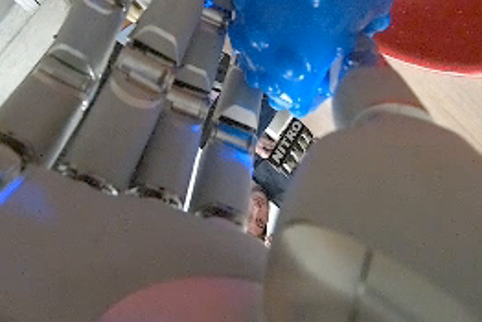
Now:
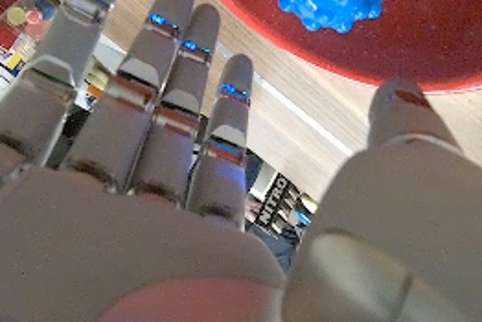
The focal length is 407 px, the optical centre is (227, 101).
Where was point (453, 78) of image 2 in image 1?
[470, 64]
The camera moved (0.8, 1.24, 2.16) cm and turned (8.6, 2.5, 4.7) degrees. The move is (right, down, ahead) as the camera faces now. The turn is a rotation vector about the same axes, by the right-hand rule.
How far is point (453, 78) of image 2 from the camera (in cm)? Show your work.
Match in image 1: (470, 64)
Lens distortion: small
Without the rotation = (470, 64) rotated by (-8.6, -2.5, -4.7) degrees = (444, 107)
Parallax in y = 107 - 78 = 29 px
Pixels from centre = 107 - 101 = 6 px
Depth = (focal length * move down - pixels from centre * move ahead) / parallax = (407 * 1.24 - 6 * 2.16) / 29 = (504.68 - 12.96) / 29 = 491.72 / 29 = 17.0 cm
